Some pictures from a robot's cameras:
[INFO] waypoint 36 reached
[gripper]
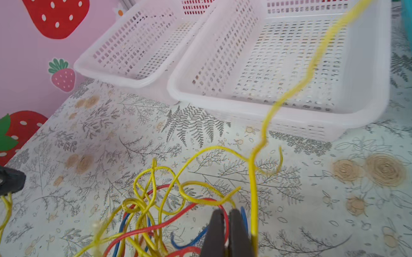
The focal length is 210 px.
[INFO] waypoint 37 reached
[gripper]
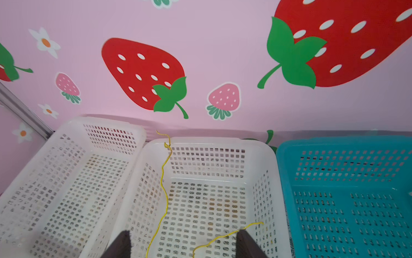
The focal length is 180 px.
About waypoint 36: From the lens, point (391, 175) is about 23 centimeters away.
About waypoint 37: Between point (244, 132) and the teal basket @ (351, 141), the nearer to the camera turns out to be the teal basket @ (351, 141).
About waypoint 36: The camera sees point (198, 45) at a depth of 33 centimeters.
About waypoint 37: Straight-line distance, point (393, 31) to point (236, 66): 20 centimeters.
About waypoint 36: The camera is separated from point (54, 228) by 40 centimeters.
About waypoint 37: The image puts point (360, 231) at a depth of 36 centimeters.
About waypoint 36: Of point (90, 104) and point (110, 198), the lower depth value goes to point (110, 198).
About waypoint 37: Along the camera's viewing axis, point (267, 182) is 34 centimeters out.
